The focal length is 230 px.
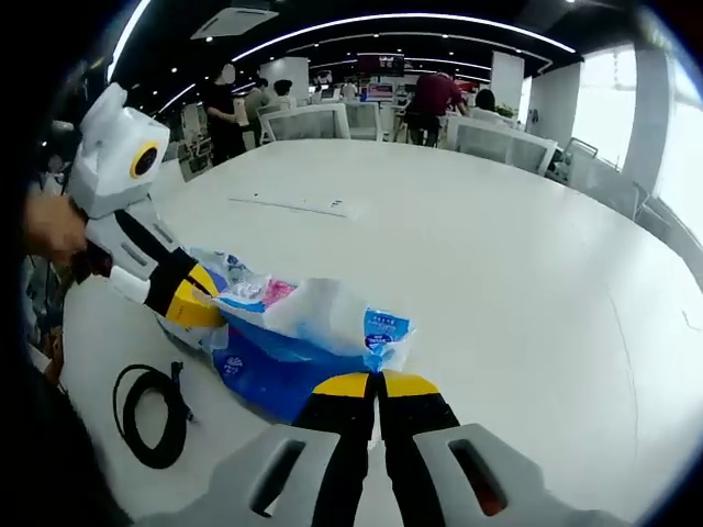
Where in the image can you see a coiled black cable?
(148, 412)

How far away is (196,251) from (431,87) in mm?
2598

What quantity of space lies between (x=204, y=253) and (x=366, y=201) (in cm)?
28.8

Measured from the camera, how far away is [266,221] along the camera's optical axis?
36.3 cm

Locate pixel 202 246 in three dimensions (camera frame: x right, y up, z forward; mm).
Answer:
(-285, 34, 316)

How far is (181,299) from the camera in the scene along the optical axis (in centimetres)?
11.7

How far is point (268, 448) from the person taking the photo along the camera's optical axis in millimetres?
46

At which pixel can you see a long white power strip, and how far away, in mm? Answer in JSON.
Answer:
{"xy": [290, 205], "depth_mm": 404}

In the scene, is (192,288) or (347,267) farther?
(347,267)

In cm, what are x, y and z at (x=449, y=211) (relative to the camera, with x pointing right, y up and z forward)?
(13.9, 9.8, 39.0)

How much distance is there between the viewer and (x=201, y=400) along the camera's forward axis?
0.465 feet

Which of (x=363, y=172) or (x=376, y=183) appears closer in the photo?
(x=376, y=183)

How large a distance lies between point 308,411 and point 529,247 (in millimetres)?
381

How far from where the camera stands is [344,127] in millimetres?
937

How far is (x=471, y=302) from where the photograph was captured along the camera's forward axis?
23.5 cm

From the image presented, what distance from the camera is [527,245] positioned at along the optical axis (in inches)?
12.58

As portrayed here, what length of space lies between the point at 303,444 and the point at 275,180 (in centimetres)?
58.1

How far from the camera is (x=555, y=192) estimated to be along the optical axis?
0.553 m

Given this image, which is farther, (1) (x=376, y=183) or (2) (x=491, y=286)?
(1) (x=376, y=183)
